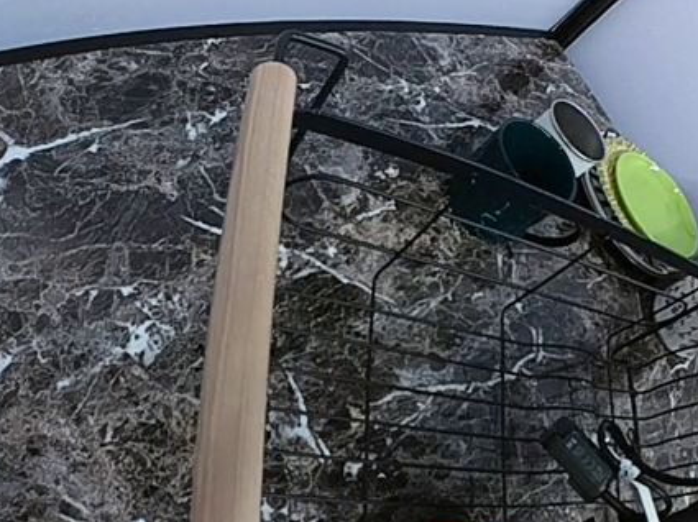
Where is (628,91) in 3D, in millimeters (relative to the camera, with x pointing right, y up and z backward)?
(436, 270, -784)

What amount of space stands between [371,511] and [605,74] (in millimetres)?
764

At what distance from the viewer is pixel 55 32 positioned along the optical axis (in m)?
0.40

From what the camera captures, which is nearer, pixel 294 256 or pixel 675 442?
pixel 294 256

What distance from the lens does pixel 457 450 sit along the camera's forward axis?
0.40 meters

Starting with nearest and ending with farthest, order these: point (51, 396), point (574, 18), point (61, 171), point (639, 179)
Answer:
point (51, 396)
point (61, 171)
point (639, 179)
point (574, 18)

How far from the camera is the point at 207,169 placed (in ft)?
1.34

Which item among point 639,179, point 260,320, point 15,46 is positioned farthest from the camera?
point 639,179

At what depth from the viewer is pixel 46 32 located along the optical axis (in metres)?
0.40

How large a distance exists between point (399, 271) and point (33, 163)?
0.29m

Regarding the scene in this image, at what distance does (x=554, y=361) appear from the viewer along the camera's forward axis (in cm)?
48.3

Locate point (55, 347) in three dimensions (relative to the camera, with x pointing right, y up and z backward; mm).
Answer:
(-177, -51, -305)

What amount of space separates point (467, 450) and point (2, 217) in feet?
1.21

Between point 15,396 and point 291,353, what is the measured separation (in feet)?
0.60

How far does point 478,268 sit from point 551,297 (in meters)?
0.09

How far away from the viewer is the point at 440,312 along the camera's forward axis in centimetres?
44.7

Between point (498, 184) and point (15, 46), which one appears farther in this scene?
point (15, 46)

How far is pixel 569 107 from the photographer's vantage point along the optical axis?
53.0cm

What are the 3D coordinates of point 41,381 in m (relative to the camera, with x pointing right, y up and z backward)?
(-0.181, -0.069, -0.293)

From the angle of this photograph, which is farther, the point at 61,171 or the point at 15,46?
the point at 15,46

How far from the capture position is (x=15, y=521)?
0.25m

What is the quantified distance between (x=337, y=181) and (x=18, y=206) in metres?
0.23

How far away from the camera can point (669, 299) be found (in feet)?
1.90
